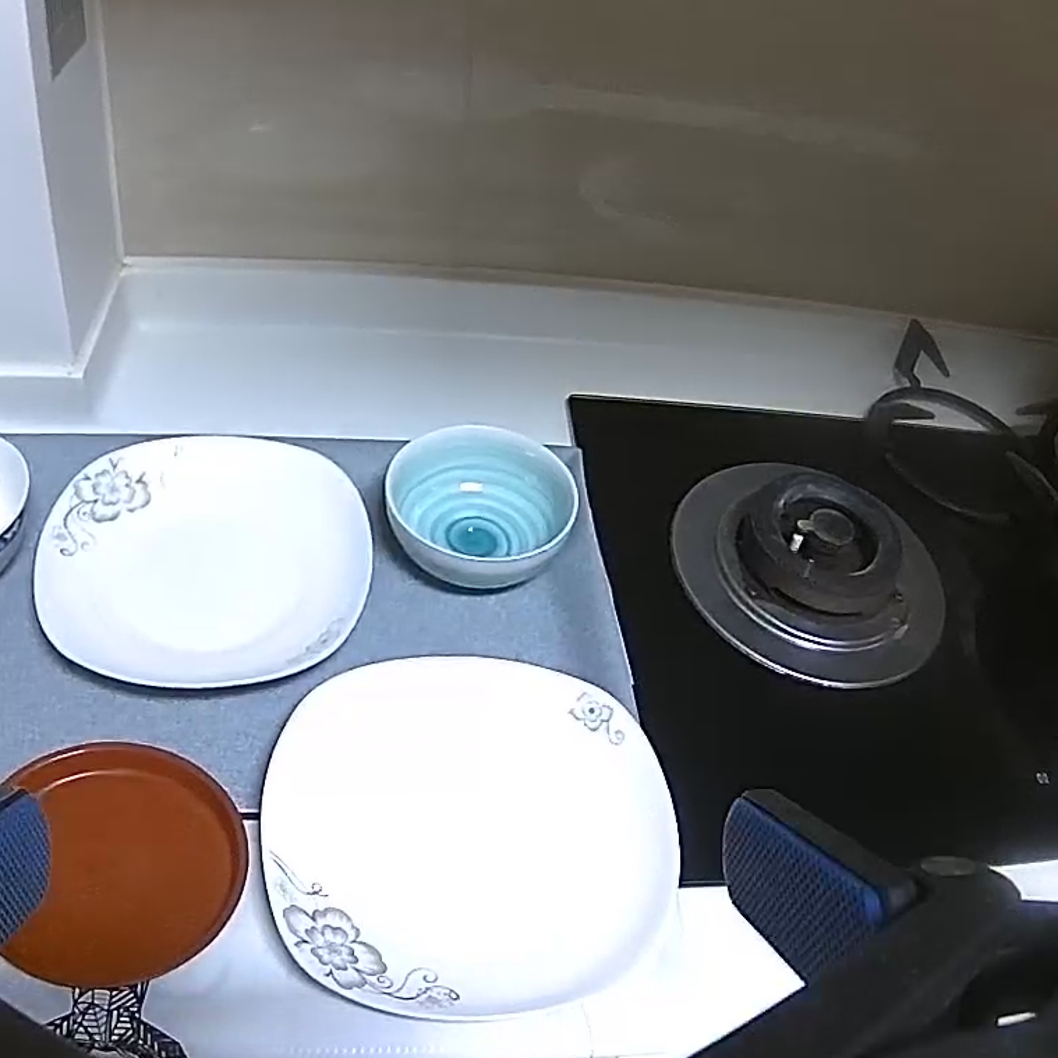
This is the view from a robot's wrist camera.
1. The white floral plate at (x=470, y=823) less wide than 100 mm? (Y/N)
N
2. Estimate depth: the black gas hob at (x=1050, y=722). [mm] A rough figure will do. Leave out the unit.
575
